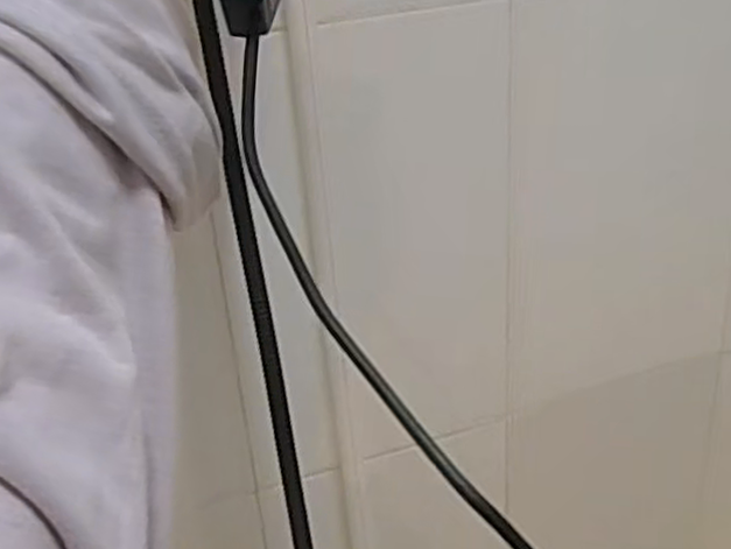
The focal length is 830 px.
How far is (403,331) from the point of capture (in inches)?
28.32

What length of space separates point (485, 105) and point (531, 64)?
0.163 ft

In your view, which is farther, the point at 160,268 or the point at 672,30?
the point at 672,30

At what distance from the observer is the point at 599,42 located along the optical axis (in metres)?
0.697

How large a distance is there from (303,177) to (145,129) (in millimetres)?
381

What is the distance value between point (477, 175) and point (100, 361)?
52.6cm

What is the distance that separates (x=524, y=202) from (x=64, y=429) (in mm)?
583

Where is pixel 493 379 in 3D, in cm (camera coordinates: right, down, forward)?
(12.0, 9.8, 78.3)

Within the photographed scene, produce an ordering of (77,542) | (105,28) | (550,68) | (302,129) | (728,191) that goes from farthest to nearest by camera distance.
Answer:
(728,191) → (550,68) → (302,129) → (105,28) → (77,542)

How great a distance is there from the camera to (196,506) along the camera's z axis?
0.708 m

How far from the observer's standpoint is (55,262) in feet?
0.692

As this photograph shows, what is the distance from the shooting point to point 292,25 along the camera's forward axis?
0.571 meters

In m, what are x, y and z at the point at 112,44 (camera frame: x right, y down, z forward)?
(-0.073, -0.066, 0.234)

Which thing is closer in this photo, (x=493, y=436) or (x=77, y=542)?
(x=77, y=542)

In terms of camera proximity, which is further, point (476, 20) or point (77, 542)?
point (476, 20)

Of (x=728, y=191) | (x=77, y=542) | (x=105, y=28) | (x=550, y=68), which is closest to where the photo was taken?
(x=77, y=542)

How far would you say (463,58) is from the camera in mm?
655

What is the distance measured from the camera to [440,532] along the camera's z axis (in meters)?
0.833

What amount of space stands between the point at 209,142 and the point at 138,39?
4.3 cm

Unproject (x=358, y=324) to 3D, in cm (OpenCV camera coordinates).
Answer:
(-0.6, 4.2, 69.9)

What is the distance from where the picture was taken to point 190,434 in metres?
0.678

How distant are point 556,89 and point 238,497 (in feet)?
1.481

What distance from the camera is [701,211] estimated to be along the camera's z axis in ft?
2.622
